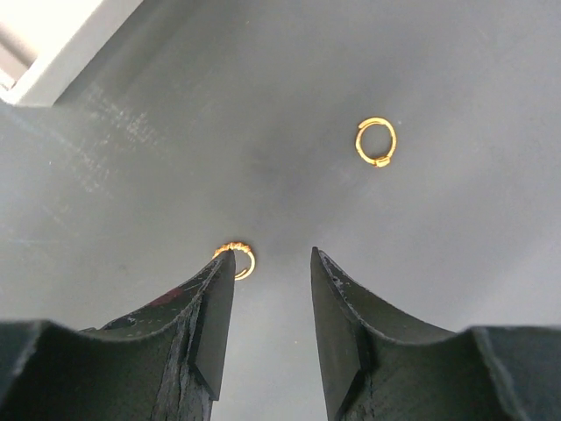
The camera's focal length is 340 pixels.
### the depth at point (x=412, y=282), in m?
0.208 metres

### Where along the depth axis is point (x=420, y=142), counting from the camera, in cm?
18.3 centimetres

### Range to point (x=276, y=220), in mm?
185 millimetres

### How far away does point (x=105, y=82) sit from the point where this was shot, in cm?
15.5 centimetres

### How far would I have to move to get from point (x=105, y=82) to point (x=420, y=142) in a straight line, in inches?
6.2 inches

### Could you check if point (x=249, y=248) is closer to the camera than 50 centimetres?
yes

